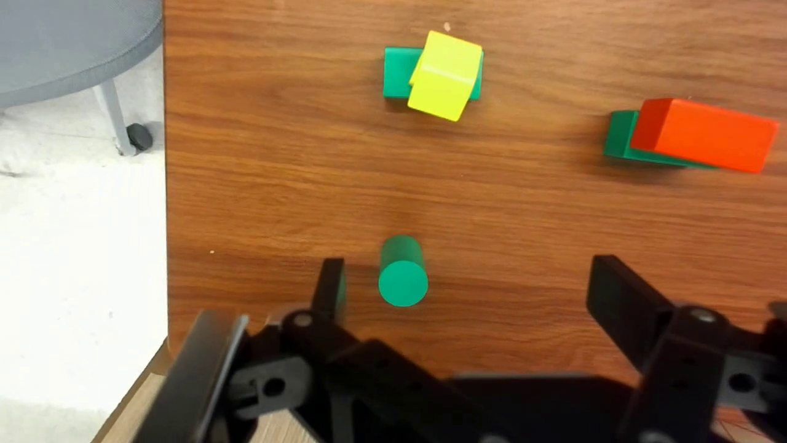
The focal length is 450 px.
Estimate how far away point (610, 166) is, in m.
0.32
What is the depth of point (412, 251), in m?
0.30
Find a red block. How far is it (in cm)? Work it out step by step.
Location: (714, 133)
Edge pixels: (698, 162), (711, 106)
Apparent size = sqrt((711 - 698)**2 + (162 - 106)**2) = 57 px
Physical size ~ 3.1 cm
Distance from the camera = focal length * physical size / apparent size = 450 * 3.1 / 57 = 24.5 cm
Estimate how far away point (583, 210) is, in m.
0.33
